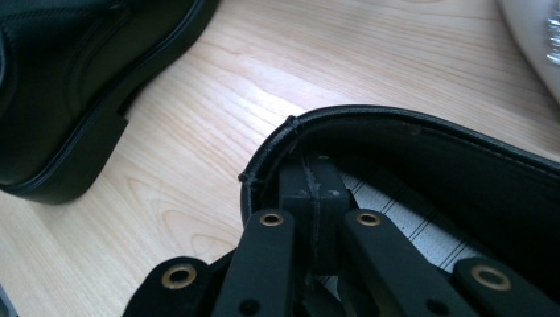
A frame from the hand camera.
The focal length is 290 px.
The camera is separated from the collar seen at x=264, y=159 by 10.4 centimeters.
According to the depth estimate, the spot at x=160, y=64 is 23.5 centimeters from the camera.
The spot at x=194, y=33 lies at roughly 24.0 centimeters from the camera.
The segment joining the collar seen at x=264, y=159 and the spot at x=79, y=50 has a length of 16.1 centimeters.
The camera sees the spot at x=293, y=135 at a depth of 10.6 centimeters.
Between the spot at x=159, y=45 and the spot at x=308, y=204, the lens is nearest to the spot at x=308, y=204.
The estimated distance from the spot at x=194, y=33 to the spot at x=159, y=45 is 3.2 centimeters.
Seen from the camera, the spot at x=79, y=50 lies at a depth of 18.2 centimeters.
